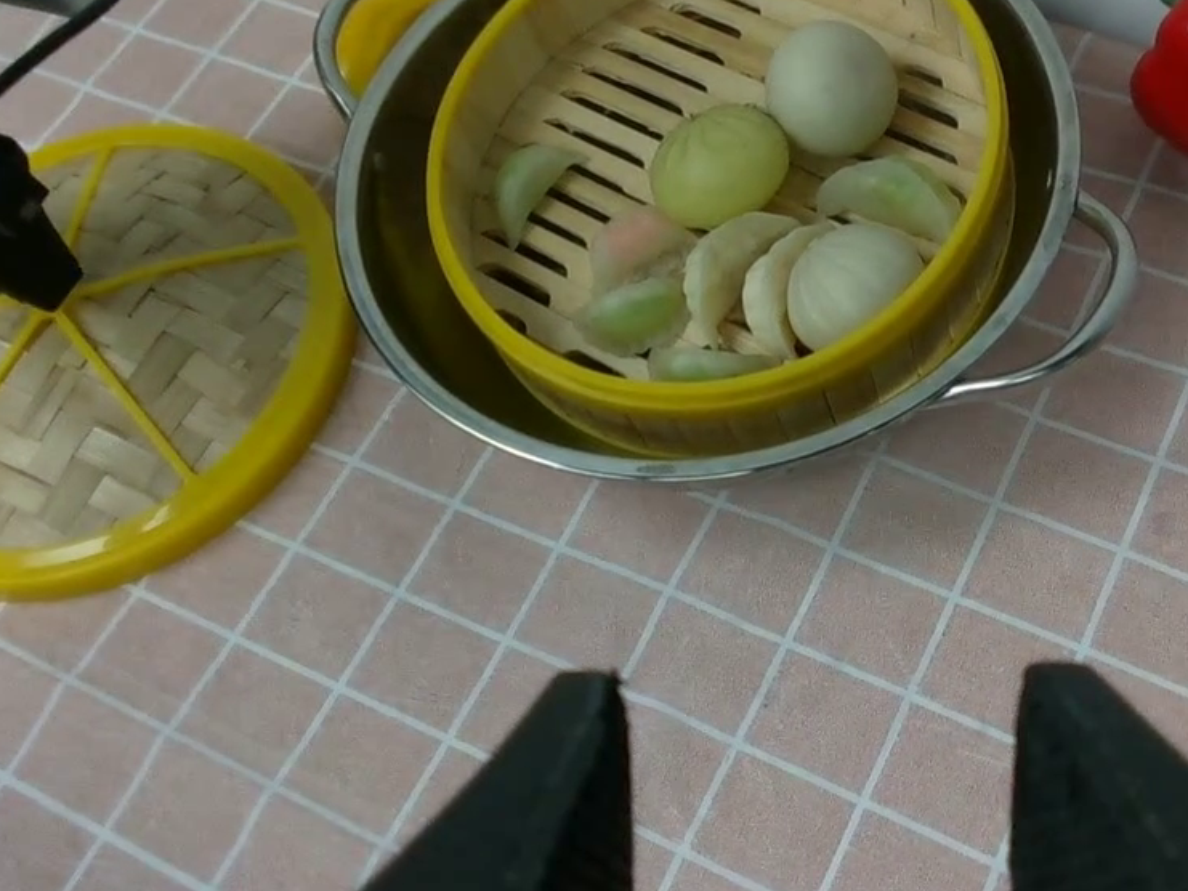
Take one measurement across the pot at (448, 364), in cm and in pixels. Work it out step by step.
Actual size ≈ 27.5 cm
Edges: (343, 271), (1072, 91)
Apparent size = √((1072 - 343)² + (271 - 91)²) = 751 px
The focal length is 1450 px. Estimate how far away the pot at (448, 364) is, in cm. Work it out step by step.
Depth = focal length · actual size / apparent size = 1450 · 27.5 / 751 = 53.1 cm
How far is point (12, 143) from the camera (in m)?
0.54
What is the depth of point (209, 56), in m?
0.70
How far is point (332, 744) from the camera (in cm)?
52.1
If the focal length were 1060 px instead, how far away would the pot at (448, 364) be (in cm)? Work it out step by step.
Depth = focal length · actual size / apparent size = 1060 · 27.5 / 751 = 38.8 cm
